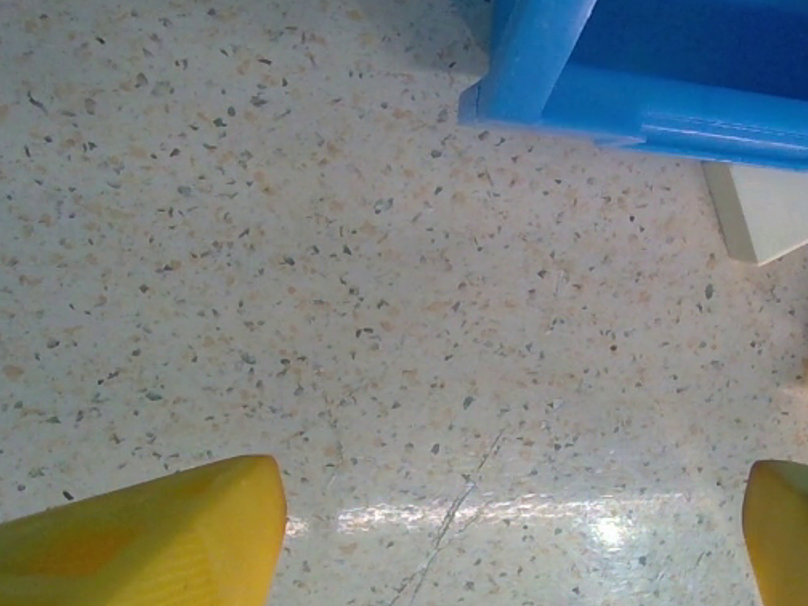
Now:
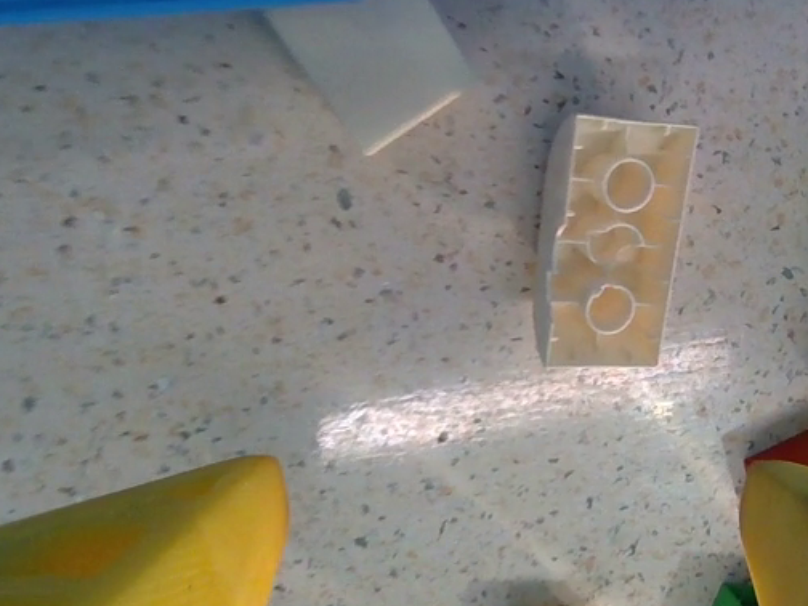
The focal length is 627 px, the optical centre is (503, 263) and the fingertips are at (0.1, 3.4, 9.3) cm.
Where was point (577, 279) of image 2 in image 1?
out of view
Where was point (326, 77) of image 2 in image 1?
[749, 211]
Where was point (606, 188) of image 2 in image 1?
out of view
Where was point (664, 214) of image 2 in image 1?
out of view
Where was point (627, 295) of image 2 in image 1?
out of view
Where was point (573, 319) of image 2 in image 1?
out of view
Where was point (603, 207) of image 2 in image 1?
out of view
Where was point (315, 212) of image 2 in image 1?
[689, 296]
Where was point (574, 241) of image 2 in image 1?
out of view
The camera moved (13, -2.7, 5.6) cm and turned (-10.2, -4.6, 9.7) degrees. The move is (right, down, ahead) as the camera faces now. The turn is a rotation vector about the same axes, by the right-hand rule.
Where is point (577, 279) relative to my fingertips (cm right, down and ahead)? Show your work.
Match in image 1: out of view, so can't triangulate
Depth by eye ≈ 15.8 cm
Right of the camera = (x - centre x) · depth / focal length = (577 - 503) · 15.8 / 627 = 1.9 cm
Down from the camera = (y - centre y) · depth / focal length = (279 - 263) · 15.8 / 627 = 0.4 cm
Offset = (right, down, depth) - fingertips = (1.9, 0.4, 15.8) - (0.1, 3.4, 9.3) = (1.8, -3.0, 6.5) cm
Between the fingers? no
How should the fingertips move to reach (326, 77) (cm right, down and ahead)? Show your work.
Match in image 1: (749, 211)
Lens distortion: small
With the camera's turn undone = (749, 211) rotated by (10.2, 4.6, -9.7) degrees = (797, 43)
Parallax in x = 797 - 326 = 471 px
Pixels from centre = 797 - 503 = 294 px
Depth = (focal length · move right - pixels from centre · move ahead) / parallax = (627 · 13 - 294 · 5.6) / 471 = (8151 - 1646.4) / 471 = 6504.6 / 471 = 13.8 cm
Right of the camera = (x - centre x) · depth / focal length = (326 - 503) · 13.8 / 627 = -3.9 cm
Down from the camera = (y - centre y) · depth / focal length = (77 - 263) · 13.8 / 627 = -4.1 cm
Offset = (right, down, depth) - fingertips = (-3.9, -4.1, 13.8) - (0.1, 3.4, 9.3) = (-4.0, -7.5, 4.5) cm
Between the fingers? no
